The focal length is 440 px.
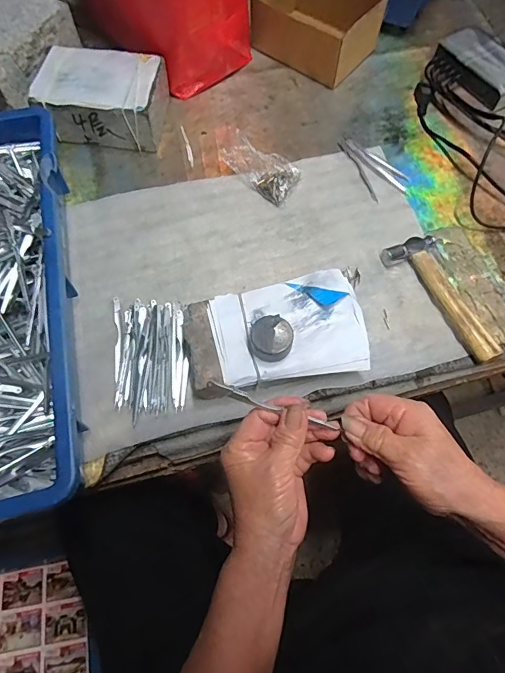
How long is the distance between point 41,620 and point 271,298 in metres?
0.53

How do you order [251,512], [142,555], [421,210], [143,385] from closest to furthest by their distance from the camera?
[251,512], [143,385], [142,555], [421,210]

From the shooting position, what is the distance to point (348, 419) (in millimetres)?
328

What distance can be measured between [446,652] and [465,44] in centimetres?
68.5

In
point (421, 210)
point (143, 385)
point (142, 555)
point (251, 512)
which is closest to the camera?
point (251, 512)

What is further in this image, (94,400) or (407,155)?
(407,155)

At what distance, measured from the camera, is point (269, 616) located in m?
0.29

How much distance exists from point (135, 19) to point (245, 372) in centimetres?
45.1

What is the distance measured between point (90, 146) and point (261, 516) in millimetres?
493

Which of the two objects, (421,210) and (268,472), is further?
(421,210)

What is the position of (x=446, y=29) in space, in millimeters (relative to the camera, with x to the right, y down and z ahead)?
(290, -459, 651)

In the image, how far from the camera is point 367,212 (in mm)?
516

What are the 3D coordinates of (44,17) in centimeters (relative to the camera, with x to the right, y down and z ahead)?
(-25.1, -38.5, 52.5)

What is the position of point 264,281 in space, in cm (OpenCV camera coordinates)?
(1.3, -6.0, 47.6)

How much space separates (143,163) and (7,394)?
320 mm

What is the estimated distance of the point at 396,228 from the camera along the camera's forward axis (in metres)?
0.50

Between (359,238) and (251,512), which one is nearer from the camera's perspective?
(251,512)

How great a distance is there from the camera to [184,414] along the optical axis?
1.350ft

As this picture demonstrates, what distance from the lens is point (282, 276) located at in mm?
482

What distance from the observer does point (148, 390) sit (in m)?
0.42

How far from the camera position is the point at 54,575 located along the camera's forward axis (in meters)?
0.59

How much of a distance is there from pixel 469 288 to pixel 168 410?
0.35 m

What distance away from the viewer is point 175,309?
1.490 feet
